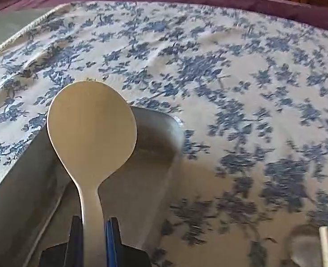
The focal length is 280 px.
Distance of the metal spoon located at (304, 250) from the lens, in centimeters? Somewhere near 19.7cm.
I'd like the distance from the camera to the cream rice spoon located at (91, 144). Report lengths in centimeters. 14.8cm.
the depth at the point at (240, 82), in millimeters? The camera is 363mm from the point at (240, 82).
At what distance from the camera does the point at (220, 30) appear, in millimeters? Estimated at 488mm.
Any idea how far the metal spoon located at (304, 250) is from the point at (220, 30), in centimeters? Roughly 40.5cm.
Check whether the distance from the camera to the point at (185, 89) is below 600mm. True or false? True.
